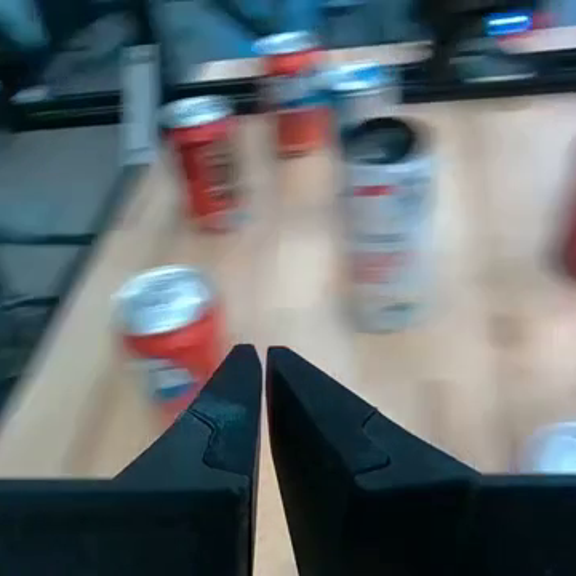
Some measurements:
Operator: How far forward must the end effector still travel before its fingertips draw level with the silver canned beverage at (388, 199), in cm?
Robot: about 21.9 centimeters
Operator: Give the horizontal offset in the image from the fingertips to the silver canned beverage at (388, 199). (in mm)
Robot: 89 millimeters to the right
